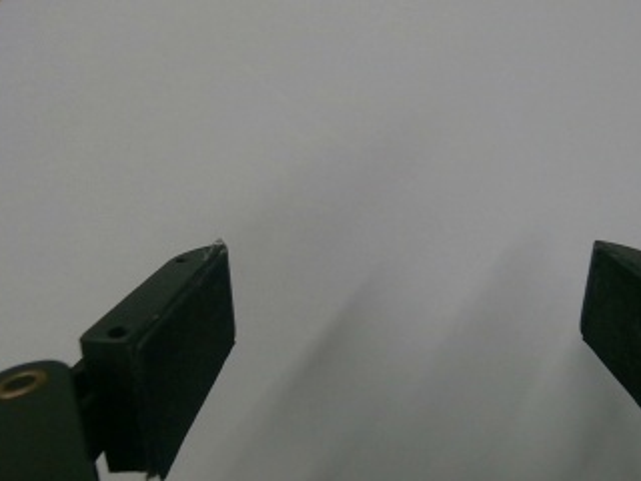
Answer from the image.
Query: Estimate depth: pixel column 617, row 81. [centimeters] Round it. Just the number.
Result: 14
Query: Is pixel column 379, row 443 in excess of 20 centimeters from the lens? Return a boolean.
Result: false
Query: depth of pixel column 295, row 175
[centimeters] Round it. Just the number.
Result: 17
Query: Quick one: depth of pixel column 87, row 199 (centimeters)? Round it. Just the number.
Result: 19
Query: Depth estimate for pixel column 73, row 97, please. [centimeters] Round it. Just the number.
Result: 23
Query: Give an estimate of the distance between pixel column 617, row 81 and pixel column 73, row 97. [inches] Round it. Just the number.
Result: 10
